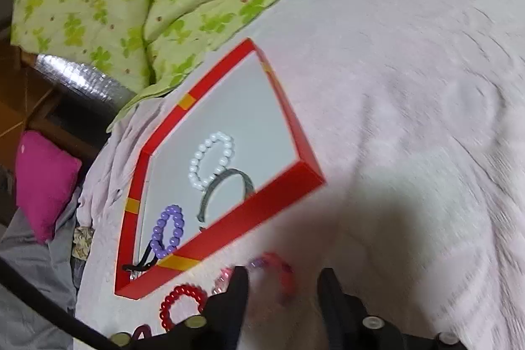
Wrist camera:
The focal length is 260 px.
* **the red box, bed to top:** 30mm.
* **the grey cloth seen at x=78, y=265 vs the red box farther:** The grey cloth.
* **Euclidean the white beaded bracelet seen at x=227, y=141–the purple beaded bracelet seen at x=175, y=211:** 90mm.
